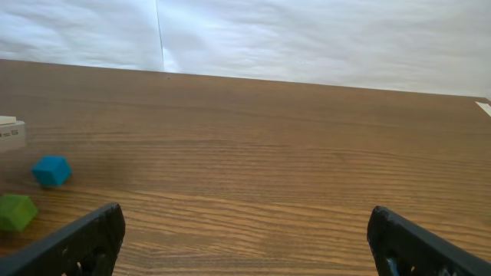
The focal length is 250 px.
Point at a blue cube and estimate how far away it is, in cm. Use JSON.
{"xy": [51, 171], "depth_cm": 30.6}
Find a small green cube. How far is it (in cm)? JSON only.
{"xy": [18, 207], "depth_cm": 26.0}
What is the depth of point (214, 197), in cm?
31.2
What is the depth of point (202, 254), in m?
0.25
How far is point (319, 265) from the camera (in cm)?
24.9
